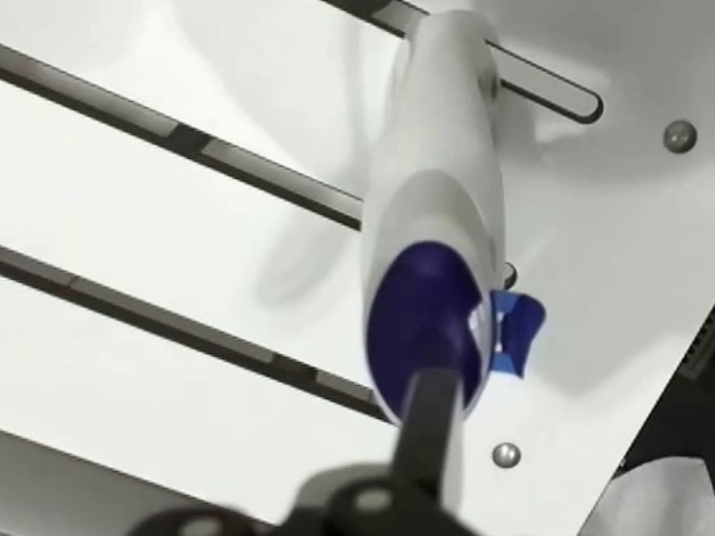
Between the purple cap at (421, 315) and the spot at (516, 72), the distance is 23.3 cm.
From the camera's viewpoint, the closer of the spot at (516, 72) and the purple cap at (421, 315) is the purple cap at (421, 315).
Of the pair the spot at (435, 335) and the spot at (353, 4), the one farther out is the spot at (353, 4).
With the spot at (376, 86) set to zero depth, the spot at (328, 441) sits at 7.3 cm.
